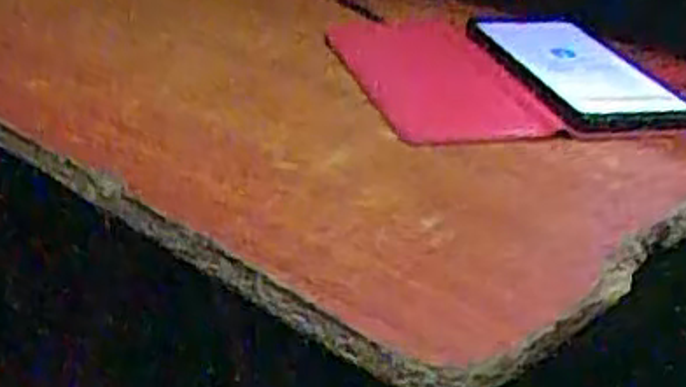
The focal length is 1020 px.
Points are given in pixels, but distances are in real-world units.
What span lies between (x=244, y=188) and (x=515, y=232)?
0.12 meters

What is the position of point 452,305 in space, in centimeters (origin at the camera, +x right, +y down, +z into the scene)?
(4.3, 4.4, 40.1)

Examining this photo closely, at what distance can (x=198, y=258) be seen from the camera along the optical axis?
0.43m

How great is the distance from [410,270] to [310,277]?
4.4 cm

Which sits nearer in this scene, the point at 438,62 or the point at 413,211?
the point at 413,211

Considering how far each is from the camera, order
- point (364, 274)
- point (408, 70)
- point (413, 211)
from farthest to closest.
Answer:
point (408, 70) → point (413, 211) → point (364, 274)

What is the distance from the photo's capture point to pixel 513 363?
374 mm

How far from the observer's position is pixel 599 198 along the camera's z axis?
19.65 inches

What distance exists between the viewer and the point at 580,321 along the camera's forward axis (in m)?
0.41

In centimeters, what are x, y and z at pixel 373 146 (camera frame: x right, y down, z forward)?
(1.5, -2.4, 51.9)

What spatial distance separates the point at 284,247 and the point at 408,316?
2.51 inches

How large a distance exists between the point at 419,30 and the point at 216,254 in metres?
0.27

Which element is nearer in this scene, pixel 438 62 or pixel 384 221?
pixel 384 221

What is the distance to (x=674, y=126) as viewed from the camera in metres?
0.57

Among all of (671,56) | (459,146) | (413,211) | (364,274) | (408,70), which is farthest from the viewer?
(671,56)

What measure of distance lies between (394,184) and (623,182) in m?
0.12

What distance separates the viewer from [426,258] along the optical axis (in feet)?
1.42

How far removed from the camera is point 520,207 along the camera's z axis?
48.2 centimetres

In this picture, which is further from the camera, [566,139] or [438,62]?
[438,62]

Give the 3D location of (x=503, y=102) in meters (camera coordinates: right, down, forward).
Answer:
(0.088, -0.050, 0.563)

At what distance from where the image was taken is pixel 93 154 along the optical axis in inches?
19.53

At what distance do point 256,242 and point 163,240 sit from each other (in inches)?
1.74

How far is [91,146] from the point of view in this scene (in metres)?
0.50
